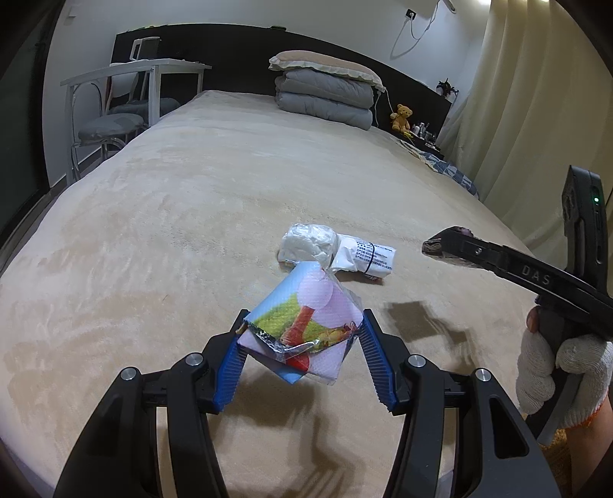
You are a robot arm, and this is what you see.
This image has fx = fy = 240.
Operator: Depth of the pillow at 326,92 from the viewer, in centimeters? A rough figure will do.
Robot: Around 114 cm.
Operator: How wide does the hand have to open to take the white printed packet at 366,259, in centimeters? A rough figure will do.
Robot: Around 4 cm.
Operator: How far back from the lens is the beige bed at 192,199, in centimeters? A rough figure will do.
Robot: Around 27 cm.
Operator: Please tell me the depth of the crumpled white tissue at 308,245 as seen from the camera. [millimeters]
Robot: Around 233 mm.
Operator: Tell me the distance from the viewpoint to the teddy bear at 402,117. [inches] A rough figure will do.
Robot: Around 66 in.
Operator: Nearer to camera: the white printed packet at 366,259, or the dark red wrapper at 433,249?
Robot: The dark red wrapper.
